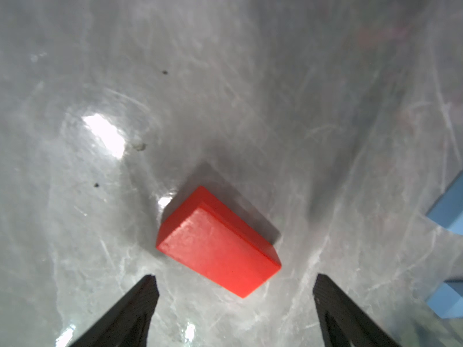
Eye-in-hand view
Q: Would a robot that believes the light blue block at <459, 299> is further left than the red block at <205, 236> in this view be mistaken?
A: Yes
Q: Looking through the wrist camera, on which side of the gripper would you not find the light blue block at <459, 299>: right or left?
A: Left
